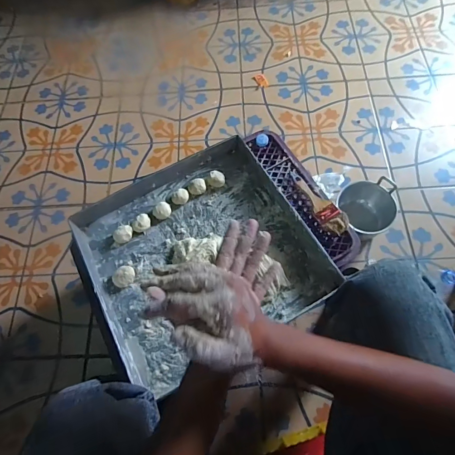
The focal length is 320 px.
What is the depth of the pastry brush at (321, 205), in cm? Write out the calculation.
Edges: (290, 174), (344, 232)
Actual size parallel to the image plane ≈ 18.9 cm
Apparent size = √((344 - 290)² + (232 - 174)²) = 79 px
Distance from the camera = focal length × actual size / apparent size = 320 × 18.9 / 79 = 76.6 cm
